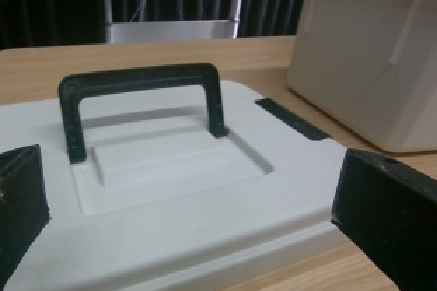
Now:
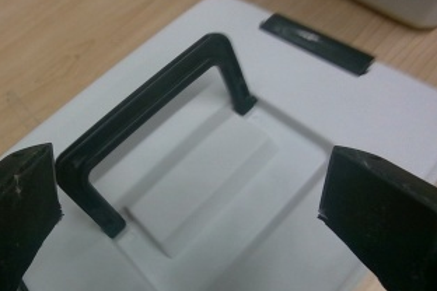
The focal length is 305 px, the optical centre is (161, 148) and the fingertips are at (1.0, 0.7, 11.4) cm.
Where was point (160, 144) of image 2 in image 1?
[141, 127]
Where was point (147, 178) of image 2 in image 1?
[119, 139]
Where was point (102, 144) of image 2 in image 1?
[100, 83]
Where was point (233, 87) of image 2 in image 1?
[211, 110]
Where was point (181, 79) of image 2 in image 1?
[171, 76]
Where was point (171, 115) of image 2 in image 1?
[160, 118]
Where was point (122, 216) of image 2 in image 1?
[87, 151]
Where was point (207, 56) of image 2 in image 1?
[198, 74]
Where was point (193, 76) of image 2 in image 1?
[182, 81]
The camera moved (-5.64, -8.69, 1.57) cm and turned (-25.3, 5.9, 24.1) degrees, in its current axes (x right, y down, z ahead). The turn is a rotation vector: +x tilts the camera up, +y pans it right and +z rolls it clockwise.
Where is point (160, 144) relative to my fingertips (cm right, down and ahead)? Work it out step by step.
Same point in image 1: (141, 127)
Lens distortion: small
With the camera's turn undone = (141, 127) rotated by (25.3, -5.9, -24.1) degrees = (66, 0)
Disparity in y = 0 - 144 = -144 px
Pixels from centre = 0 - 148 = -148 px
Depth = (focal length * move down - pixels from centre * move ahead) / disparity = (305 * (-8.69) - (-148) * 1.57) / (-144) = (-2650.45 - (-232.36)) / (-144) = -2418.09 / (-144) = 16.8 cm
Right of the camera = (x - centre x) * depth / focal length = (160 - 161) * 16.8 / 305 = -0.1 cm
Down from the camera = (y - centre y) * depth / focal length = (144 - 148) * 16.8 / 305 = -0.2 cm
Offset = (right, down, depth) - fingertips = (-0.1, -0.2, 16.8) - (1.0, 0.7, 11.4) = (-1.1, -0.9, 5.4) cm
If I closed now, would that point be between the fingertips? no
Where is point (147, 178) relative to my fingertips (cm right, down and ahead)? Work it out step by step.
Same point in image 1: (119, 139)
Lens distortion: small
With the camera's turn undone = (119, 139) rotated by (25.3, -5.9, -24.1) degrees = (50, 24)
Disparity in y = 24 - 178 = -154 px
Pixels from centre = 24 - 148 = -124 px
Depth = (focal length * move down - pixels from centre * move ahead) / disparity = (305 * (-8.69) - (-124) * 1.57) / (-154) = (-2650.45 - (-194.68)) / (-154) = -2455.77 / (-154) = 15.9 cm
Right of the camera = (x - centre x) * depth / focal length = (147 - 161) * 15.9 / 305 = -0.7 cm
Down from the camera = (y - centre y) * depth / focal length = (178 - 148) * 15.9 / 305 = 1.6 cm
Offset = (right, down, depth) - fingertips = (-0.7, 1.6, 15.9) - (1.0, 0.7, 11.4) = (-1.7, 0.9, 4.5) cm
If I closed now, would that point be between the fingertips? no
